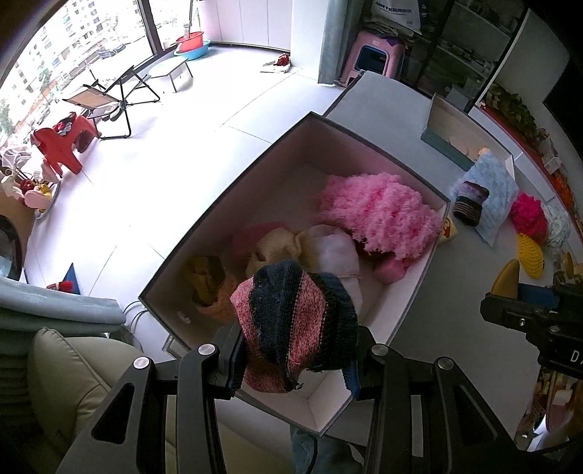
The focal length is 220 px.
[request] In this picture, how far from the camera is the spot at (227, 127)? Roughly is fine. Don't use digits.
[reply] One thousand twelve millimetres.
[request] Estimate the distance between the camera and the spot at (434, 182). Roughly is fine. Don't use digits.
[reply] Three hundred twenty-six millimetres.
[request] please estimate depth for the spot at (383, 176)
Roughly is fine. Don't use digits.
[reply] Two hundred three millimetres.
